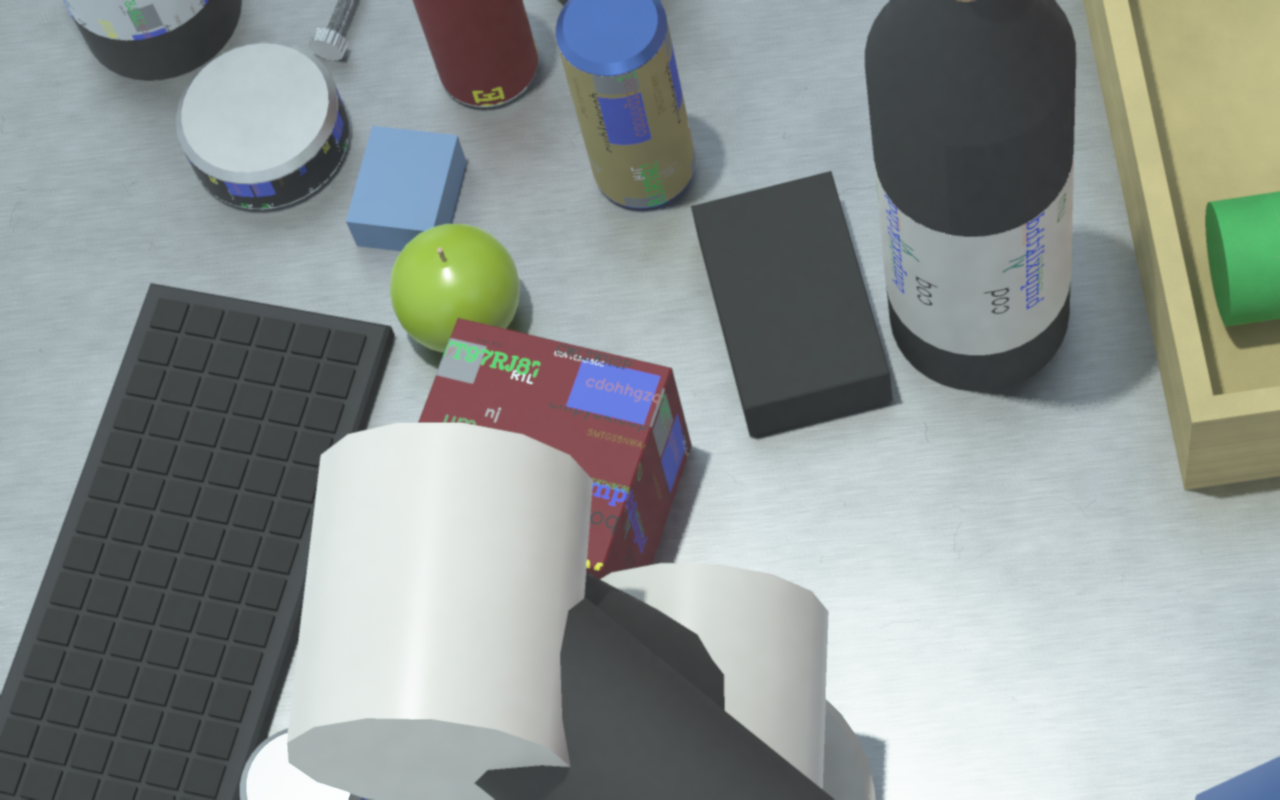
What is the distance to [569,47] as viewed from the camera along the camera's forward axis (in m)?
1.325

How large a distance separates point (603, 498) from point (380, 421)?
6.85 inches

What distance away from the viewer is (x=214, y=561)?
1366 mm

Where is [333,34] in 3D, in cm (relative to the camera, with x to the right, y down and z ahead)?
(-16.1, -19.2, 148.5)

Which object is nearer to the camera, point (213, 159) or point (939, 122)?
point (939, 122)

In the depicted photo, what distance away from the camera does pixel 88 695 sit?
1.341m

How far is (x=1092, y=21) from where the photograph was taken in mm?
1428

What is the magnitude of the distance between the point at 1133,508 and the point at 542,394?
0.284 meters

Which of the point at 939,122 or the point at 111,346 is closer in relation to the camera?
the point at 939,122

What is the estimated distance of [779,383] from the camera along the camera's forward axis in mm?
1350

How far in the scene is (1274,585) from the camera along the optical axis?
1309 mm

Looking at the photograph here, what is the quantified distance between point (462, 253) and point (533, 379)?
98mm

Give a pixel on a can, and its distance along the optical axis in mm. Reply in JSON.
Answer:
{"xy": [262, 125], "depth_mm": 1446}

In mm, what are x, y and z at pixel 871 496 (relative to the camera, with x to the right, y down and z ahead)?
(111, 46, 1353)

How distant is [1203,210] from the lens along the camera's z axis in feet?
4.574

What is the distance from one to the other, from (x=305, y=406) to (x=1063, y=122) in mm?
418

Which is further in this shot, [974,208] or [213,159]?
[213,159]

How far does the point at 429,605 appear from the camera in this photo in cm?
101.7
